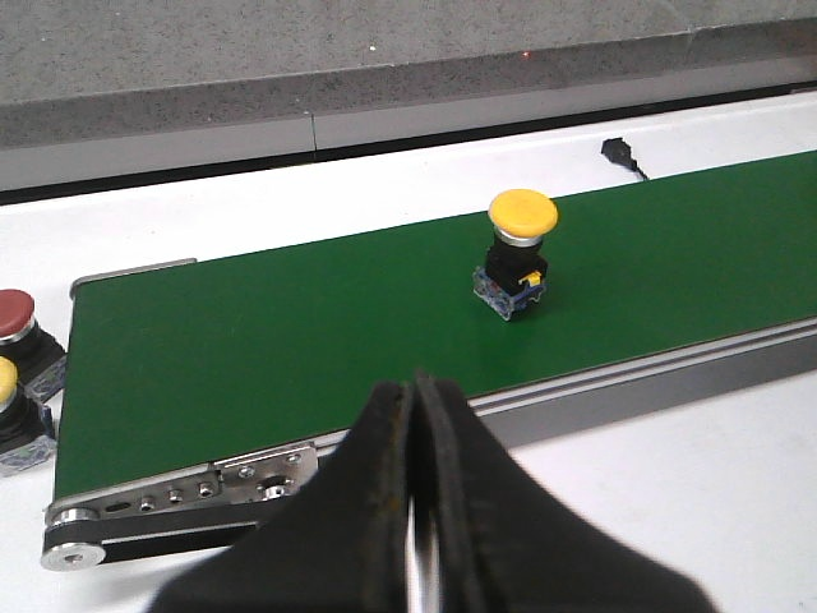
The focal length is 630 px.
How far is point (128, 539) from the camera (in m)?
0.306
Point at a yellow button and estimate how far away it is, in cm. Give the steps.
Location: (526, 213)
Opposite edges: (489, 213), (557, 213)
Apparent span = 557 − 489 = 68 px
True span ≈ 3.6 cm
Distance from the camera = focal length × true span / apparent span = 630 × 3.6 / 68 = 33.4 cm
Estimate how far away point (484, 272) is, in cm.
38.6
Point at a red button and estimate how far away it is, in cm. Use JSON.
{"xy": [15, 303], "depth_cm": 39.0}
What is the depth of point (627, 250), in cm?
43.9
